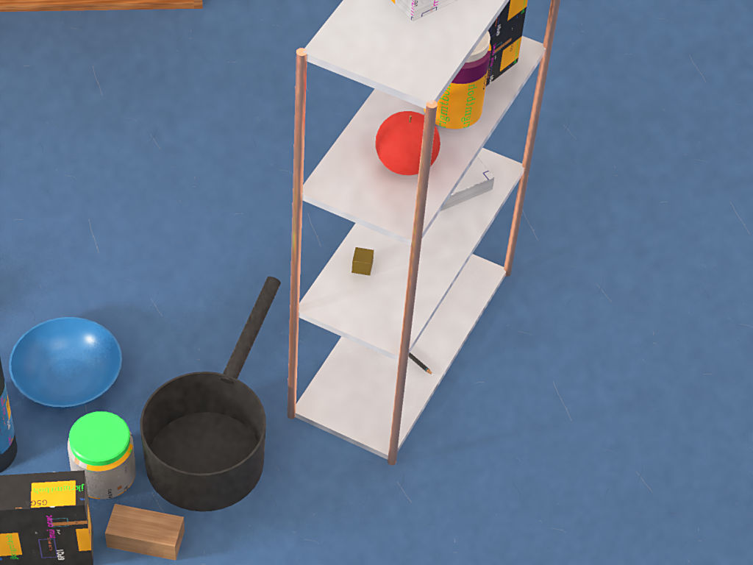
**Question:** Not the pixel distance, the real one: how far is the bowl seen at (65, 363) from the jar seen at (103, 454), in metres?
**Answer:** 0.25

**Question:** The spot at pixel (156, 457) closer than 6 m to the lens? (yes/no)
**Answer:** yes

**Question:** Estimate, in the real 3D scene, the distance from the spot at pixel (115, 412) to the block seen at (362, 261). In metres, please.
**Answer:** 0.44

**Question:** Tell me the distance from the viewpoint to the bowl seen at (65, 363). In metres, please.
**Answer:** 2.51

